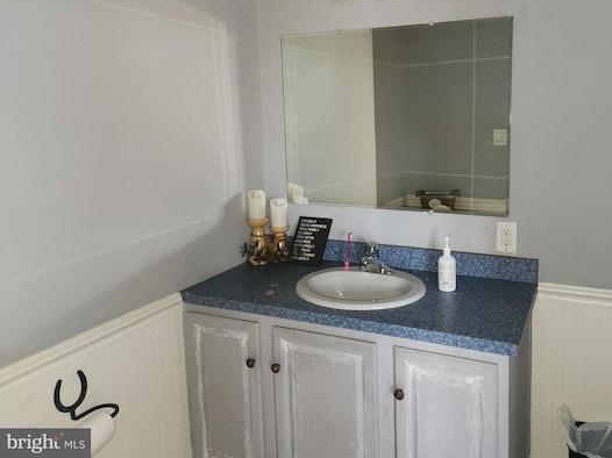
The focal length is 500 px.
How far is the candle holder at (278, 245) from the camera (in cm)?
215.0
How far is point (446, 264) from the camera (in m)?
1.767
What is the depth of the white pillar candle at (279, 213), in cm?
213.9
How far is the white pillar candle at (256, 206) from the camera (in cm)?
210.0
